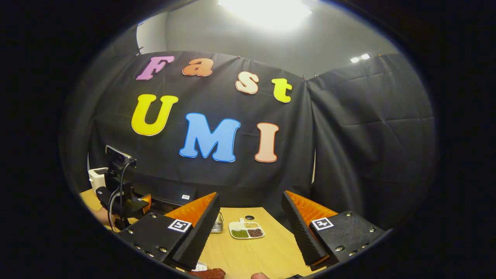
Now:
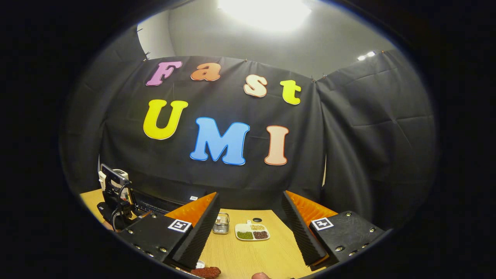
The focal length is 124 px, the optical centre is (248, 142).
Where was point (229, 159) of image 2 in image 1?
[219, 156]
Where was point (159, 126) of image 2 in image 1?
[148, 122]
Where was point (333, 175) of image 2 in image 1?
[322, 172]
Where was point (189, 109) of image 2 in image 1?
[179, 104]
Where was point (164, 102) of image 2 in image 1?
[154, 97]
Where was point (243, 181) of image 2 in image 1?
[233, 178]
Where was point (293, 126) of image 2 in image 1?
[284, 124]
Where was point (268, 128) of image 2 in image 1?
[258, 125]
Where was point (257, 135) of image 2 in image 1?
[247, 131]
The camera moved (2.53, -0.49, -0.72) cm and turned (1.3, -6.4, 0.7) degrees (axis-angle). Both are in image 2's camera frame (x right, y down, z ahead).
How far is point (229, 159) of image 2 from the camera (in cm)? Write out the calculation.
In image 1: (219, 156)
Lens distortion: small
Without the rotation = (219, 156) rotated by (-1.3, 6.4, -0.7) degrees = (233, 159)
Disparity in x = 233 - 229 = 4 px, too small to triangulate
Depth by eye ≈ 72.8 cm
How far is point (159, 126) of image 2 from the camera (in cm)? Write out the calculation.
In image 1: (148, 122)
Lens distortion: too large to triangulate
Depth by eye ≈ 65.2 cm
